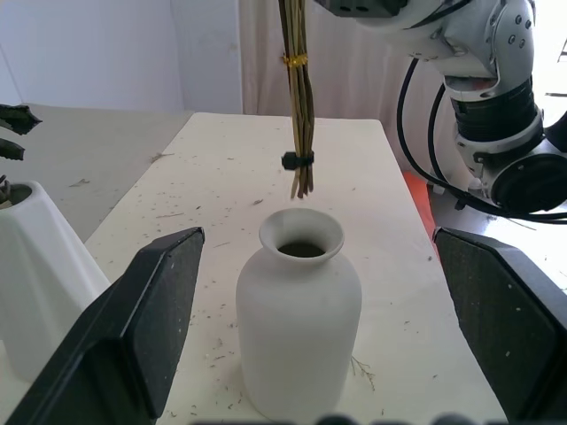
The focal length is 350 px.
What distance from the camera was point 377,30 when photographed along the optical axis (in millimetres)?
226

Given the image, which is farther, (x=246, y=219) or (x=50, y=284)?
(x=246, y=219)

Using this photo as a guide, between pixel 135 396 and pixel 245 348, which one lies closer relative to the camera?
pixel 135 396

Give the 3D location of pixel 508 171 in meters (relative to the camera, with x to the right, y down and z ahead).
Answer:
(0.182, -0.035, 0.283)

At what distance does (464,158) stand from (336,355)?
0.700 ft

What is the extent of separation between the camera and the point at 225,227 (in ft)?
1.343

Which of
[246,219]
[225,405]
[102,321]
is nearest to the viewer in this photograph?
[102,321]

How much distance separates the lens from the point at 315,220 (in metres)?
0.204

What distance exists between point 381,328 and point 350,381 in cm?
5.8

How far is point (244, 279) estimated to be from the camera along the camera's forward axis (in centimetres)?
19.8

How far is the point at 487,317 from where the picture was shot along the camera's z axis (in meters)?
0.077

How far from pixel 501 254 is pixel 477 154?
0.830ft

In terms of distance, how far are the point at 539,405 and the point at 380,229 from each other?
0.362 m

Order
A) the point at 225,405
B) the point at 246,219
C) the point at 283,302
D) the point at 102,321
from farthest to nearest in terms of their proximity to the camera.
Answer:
the point at 246,219, the point at 225,405, the point at 283,302, the point at 102,321

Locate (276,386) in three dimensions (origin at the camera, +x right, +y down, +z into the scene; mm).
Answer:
(-4, 103, 210)

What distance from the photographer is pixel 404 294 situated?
330 mm

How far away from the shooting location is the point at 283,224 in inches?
8.00

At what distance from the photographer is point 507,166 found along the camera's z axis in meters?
0.284

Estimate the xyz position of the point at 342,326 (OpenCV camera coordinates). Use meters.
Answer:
(0.032, 0.062, 0.193)

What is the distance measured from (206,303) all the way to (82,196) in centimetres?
26.7

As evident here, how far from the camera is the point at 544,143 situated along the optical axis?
0.274 m

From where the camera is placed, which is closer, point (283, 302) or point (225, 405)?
point (283, 302)
